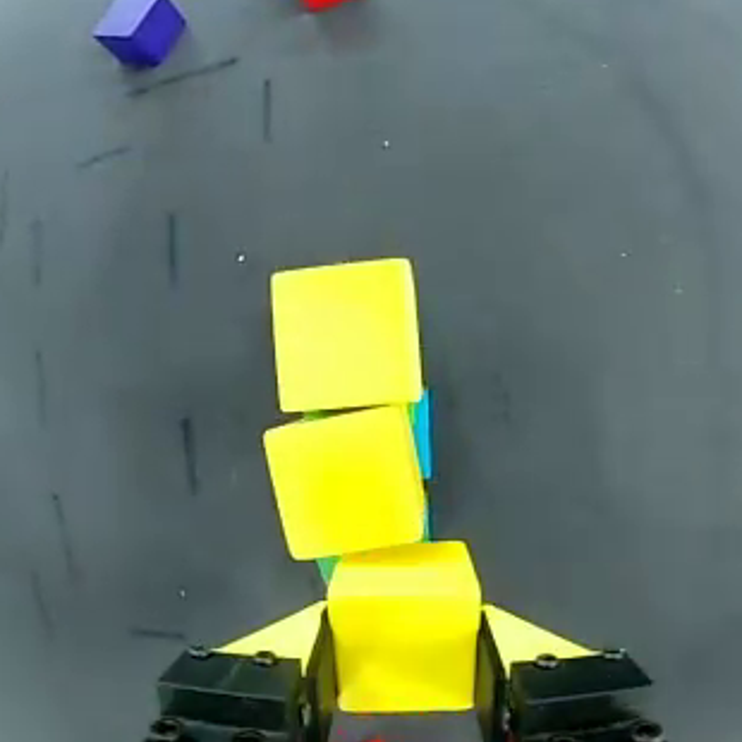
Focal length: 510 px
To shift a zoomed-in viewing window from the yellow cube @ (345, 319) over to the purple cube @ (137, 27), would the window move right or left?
Left.

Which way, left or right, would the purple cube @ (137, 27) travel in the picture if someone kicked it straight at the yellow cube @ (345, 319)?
Right.

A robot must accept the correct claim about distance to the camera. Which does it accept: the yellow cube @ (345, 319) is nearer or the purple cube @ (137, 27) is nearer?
The yellow cube is nearer.

